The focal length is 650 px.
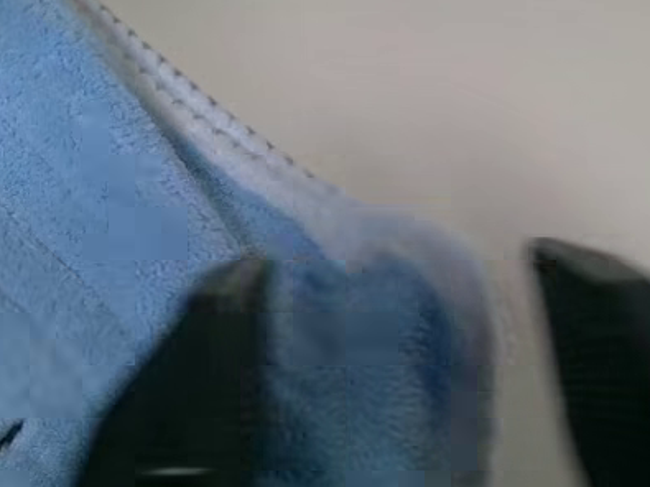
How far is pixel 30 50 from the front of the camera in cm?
12.8

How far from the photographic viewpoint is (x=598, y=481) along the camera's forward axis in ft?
0.252

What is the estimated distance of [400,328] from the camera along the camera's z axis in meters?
0.109

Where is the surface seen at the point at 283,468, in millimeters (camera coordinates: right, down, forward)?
(-6, 32, 93)

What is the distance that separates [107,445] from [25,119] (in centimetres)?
7.9

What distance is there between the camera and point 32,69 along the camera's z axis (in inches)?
4.99

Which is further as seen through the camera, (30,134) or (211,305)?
(30,134)

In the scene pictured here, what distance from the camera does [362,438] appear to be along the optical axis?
95 millimetres

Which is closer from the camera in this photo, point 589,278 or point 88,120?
point 589,278

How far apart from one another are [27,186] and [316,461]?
72 mm

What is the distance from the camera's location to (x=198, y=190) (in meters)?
0.122

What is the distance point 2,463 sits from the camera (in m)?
0.099

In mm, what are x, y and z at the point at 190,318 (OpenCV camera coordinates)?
(-16, 9, 78)

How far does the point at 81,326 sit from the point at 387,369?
52 mm

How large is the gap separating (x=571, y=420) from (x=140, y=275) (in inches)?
2.88

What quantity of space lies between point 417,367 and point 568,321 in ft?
0.087

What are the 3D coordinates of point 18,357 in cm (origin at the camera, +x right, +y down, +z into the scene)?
(-5.0, 1.9, 10.7)

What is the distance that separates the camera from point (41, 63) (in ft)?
0.417

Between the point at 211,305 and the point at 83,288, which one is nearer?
the point at 211,305

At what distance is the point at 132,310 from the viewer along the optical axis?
111 mm
